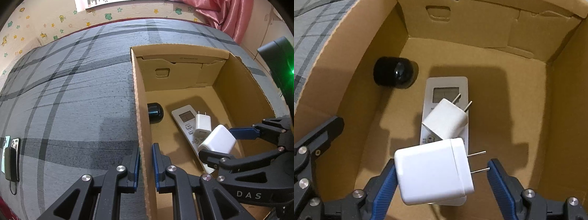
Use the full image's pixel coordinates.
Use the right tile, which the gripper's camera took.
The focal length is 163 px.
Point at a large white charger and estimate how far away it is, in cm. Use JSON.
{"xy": [433, 170], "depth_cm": 10.2}
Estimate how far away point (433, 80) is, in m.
0.179
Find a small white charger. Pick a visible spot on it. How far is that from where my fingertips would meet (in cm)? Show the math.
Where the fingertips would meet: at (446, 164), depth ≈ 12.9 cm
Small white charger: at (447, 119), depth ≈ 13.0 cm
Ahead = object depth - fingertip depth = 13.0 - 12.9 = 0.1 cm
Right of the fingertips ≈ 0.1 cm
Down from the fingertips ≈ -3.6 cm
Straight-line distance = √(ahead² + right² + down²) = √(0.1² + 0.1² + (-3.6)²) = 3.6 cm
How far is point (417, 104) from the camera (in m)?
0.188
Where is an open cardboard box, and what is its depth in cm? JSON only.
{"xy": [578, 99], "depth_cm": 10.8}
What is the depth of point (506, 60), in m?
0.186
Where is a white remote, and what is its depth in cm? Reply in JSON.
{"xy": [447, 86], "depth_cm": 17.4}
